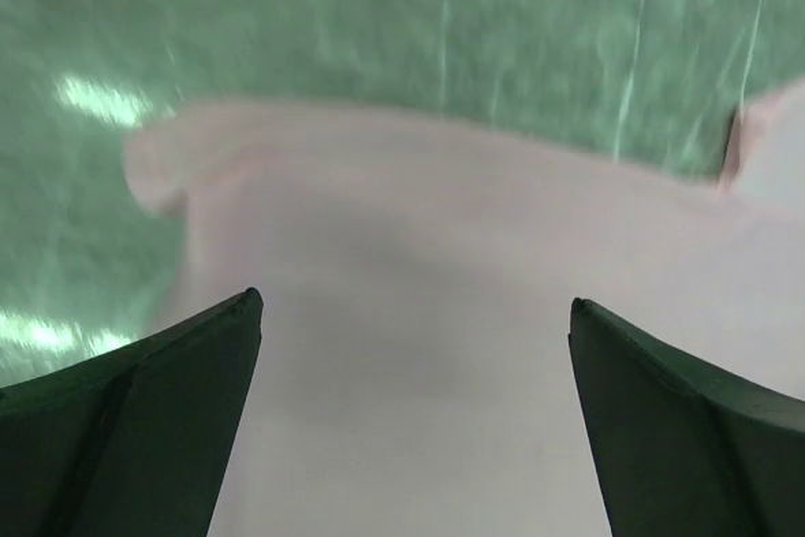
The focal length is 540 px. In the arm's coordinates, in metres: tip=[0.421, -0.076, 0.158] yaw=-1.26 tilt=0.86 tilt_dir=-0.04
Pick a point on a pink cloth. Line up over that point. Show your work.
Pink cloth: pixel (417, 250)
Going straight down, the gripper lands at: (324, 252)
Offset right in the picture ≈ 0.052 m
Offset up in the picture ≈ 0.000 m
Picture right, in the arm's axes = (cos(yaw), sin(yaw)) = (cos(-1.26), sin(-1.26)) = (0.306, -0.952)
Picture up, in the arm's axes = (-sin(yaw), cos(yaw)) = (0.952, 0.306)
Move = offset right × picture right + offset up × picture up = 0.052 × (0.306, -0.952) + 0.000 × (0.952, 0.306) = (0.016, -0.050) m
New position = tip + move = (0.421, -0.076) + (0.016, -0.050) = (0.437, -0.126) m
Distance to move = √(0.016² + (-0.050)²) = 0.052 m
Lined up before the move (within 0.02 m)? 0.052 ≥ 0.02, so no
